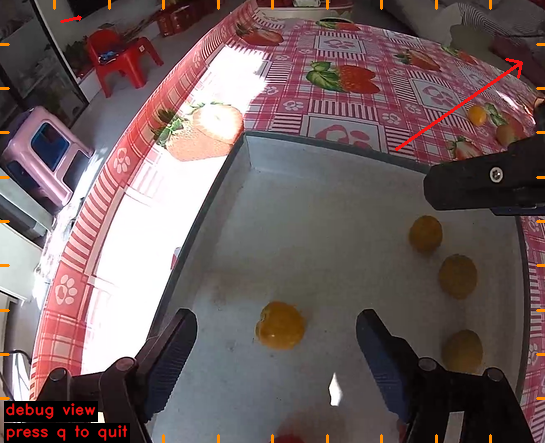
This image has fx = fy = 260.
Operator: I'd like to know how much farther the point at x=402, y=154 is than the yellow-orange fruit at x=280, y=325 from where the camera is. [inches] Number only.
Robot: 3.1
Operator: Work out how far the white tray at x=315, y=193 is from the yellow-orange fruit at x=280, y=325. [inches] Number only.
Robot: 3.7
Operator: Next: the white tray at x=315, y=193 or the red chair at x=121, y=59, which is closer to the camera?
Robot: white tray
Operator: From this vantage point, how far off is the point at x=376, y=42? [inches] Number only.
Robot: 12.7
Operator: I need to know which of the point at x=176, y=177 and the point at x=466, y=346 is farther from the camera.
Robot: point at x=176, y=177
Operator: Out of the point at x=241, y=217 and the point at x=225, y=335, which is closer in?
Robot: point at x=225, y=335
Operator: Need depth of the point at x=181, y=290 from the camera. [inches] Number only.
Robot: 5.0
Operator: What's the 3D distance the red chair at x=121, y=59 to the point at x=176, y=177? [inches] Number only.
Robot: 69.1
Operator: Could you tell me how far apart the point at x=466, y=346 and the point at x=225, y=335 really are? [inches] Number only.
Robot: 5.3
